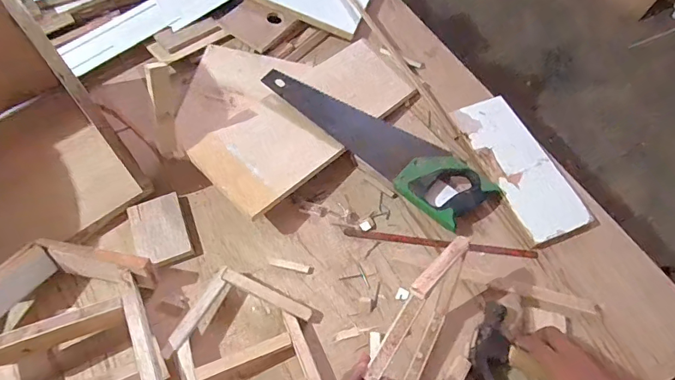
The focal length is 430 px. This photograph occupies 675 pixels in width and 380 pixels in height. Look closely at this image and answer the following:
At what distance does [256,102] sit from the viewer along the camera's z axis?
2.514ft

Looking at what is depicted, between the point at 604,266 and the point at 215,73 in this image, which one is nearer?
the point at 604,266

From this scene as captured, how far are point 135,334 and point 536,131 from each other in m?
1.890

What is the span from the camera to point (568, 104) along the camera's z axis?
6.300ft

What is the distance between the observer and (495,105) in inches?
32.11

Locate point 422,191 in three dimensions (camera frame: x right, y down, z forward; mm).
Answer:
(140, 2, 705)

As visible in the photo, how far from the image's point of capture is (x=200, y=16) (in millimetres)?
903

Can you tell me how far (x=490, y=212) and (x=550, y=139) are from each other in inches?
53.21

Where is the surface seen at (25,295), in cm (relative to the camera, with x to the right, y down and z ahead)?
(-46.7, 15.8, 64.2)

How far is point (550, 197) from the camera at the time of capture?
0.727m

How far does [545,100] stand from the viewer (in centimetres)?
197.5

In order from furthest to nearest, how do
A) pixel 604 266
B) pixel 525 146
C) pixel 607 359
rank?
pixel 525 146
pixel 604 266
pixel 607 359

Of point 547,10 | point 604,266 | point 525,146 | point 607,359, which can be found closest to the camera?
point 607,359

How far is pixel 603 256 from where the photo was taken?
0.687 m

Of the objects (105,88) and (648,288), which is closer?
(648,288)

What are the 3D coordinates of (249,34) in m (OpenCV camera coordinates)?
(-0.177, -0.314, 0.867)

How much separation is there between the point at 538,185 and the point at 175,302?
2.034 feet

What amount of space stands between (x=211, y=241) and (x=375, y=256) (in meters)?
0.266

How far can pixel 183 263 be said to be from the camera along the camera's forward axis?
0.675 metres

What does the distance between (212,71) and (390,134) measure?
354 mm

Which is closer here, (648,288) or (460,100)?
(648,288)

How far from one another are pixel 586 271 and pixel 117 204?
0.760 m

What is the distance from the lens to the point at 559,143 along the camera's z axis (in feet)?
5.979
